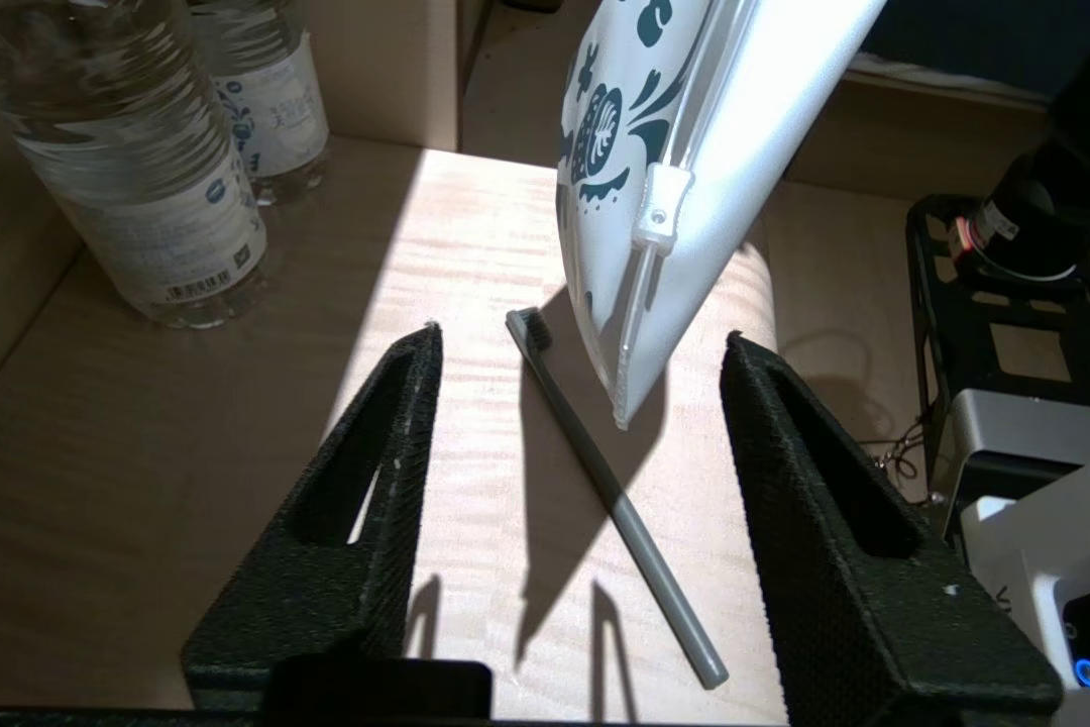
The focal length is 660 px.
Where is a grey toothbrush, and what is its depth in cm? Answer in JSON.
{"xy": [525, 321], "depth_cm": 30.9}
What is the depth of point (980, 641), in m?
0.08
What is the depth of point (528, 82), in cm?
156.2
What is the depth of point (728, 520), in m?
0.27
